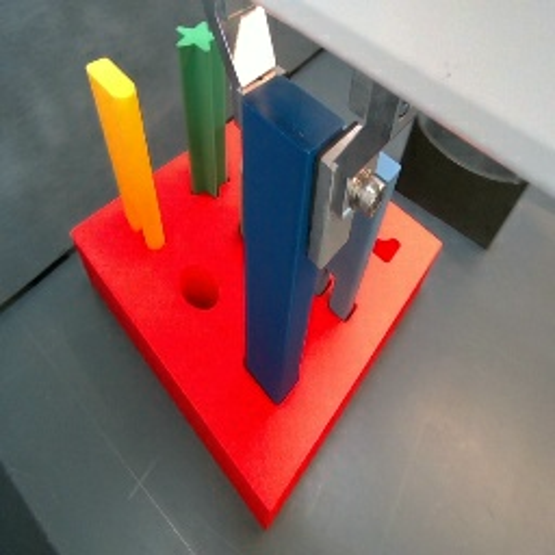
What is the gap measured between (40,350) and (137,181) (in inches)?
5.72

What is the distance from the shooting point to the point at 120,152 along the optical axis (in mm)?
234

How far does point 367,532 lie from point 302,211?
0.648ft

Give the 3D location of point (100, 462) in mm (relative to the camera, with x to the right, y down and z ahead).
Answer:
(-124, 100, 245)

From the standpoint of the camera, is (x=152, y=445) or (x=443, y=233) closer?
(x=152, y=445)

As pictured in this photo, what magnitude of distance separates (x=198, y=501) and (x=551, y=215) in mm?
466

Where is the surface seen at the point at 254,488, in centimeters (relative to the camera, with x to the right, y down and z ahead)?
(-1.0, 9.2, 19.9)

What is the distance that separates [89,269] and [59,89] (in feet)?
0.457

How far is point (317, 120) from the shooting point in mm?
117

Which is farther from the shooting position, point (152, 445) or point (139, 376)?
point (139, 376)

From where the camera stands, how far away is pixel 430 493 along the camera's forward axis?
0.825 ft

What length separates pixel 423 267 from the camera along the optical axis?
0.948ft

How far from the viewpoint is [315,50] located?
55.2cm

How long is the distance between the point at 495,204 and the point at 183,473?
1.161 ft

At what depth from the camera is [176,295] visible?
0.258 meters

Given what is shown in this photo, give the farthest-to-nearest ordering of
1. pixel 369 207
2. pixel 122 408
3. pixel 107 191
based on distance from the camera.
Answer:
pixel 107 191
pixel 122 408
pixel 369 207

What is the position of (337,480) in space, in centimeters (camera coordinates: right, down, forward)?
(4.9, 11.2, 25.1)

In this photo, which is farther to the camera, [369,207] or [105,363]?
[105,363]

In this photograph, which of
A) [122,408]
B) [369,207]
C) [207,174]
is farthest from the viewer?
[207,174]

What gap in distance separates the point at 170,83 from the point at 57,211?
166 millimetres

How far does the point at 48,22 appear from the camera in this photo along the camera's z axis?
1.028 feet

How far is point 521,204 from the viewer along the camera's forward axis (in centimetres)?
41.8

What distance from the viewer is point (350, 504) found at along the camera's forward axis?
0.802 feet
